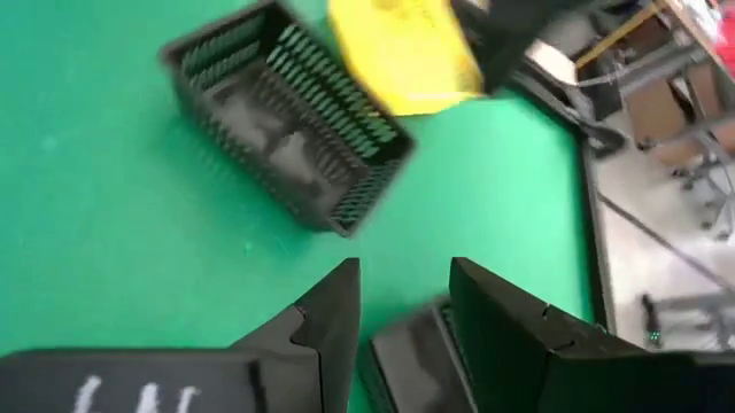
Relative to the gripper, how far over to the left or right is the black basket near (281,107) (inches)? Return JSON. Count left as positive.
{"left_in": 3.2}
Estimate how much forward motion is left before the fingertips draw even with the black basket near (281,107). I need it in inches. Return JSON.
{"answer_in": 8.1}
